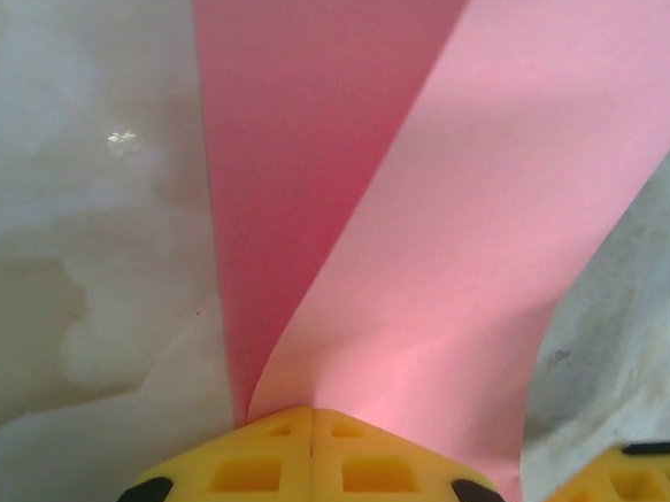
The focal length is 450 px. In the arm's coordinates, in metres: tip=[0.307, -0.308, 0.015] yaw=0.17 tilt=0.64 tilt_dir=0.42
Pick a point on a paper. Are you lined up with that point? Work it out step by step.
Paper: at (443, 206)
Where the gripper would land if lowered straight down: (312, 430)
Gap right in the picture ≈ 0.032 m
Gap up in the picture ≈ 0.044 m
Picture right, in the arm's axes = (cos(yaw), sin(yaw)) = (cos(0.17), sin(0.17)) = (0.986, 0.169)
Picture up, in the arm's axes = (-sin(yaw), cos(yaw)) = (-0.169, 0.986)
Move = gap right * picture right + gap up * picture up = 0.032 * (0.986, 0.169) + 0.044 * (-0.169, 0.986) = (0.024, 0.049) m
Goal = tip + move = (0.307, -0.308) + (0.024, 0.049) = (0.331, -0.259) m
Distance to move = sqrt(0.024^2 + 0.049^2) = 0.055 m
Lined up (within 0.02 m)? 0.055 >= 0.02, so no
